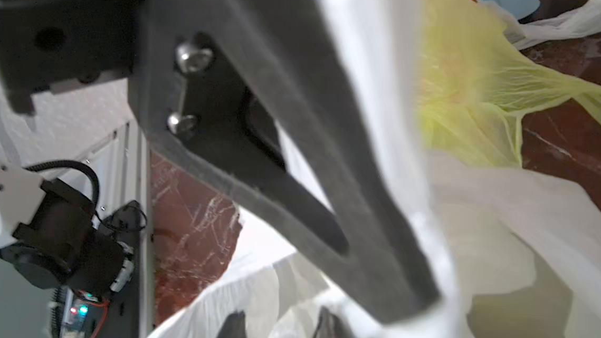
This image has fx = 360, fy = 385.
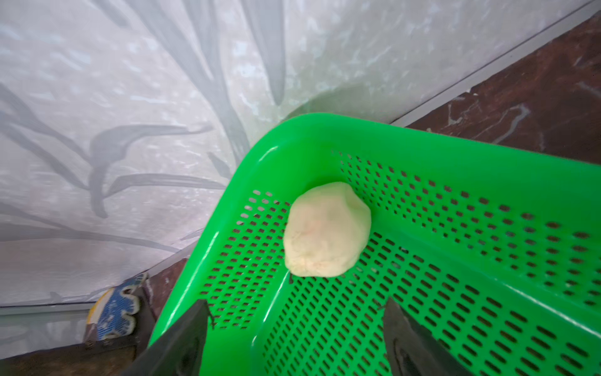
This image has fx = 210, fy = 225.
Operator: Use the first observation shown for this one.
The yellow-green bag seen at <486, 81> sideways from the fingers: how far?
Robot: My estimate is 178 mm to the right.
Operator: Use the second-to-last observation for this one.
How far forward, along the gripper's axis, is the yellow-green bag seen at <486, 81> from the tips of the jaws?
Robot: Approx. 230 mm.
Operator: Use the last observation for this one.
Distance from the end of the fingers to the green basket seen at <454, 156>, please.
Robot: It measures 99 mm.
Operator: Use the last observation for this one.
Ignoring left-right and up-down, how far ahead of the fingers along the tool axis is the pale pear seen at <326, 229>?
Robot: Looks like 66 mm.
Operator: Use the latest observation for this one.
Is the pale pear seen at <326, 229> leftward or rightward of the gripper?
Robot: Right for the pale pear seen at <326, 229>.
